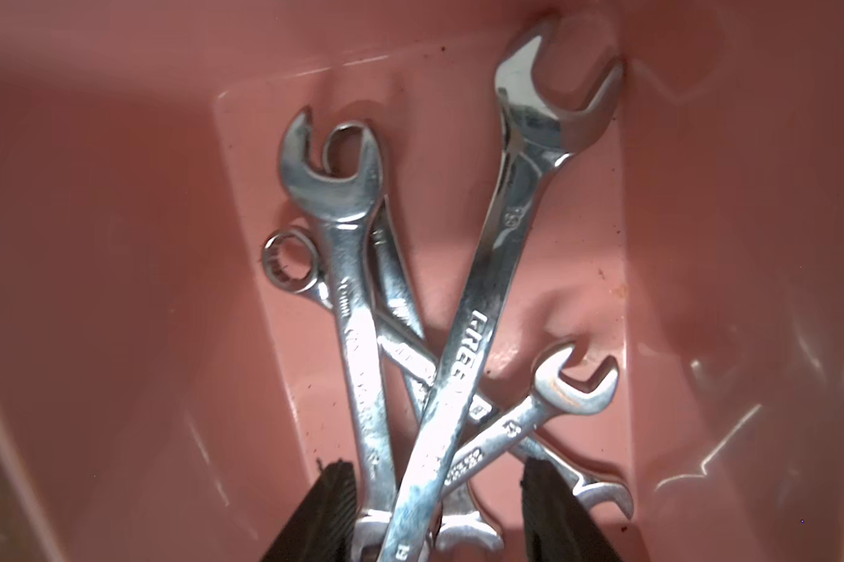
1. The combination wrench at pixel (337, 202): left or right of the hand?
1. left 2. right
1.
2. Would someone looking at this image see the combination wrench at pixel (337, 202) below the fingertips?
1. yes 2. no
2.
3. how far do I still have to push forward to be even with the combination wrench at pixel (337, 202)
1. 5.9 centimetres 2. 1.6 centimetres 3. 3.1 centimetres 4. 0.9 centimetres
1.
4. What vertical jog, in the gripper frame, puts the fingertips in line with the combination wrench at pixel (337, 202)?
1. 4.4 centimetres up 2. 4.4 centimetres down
1.
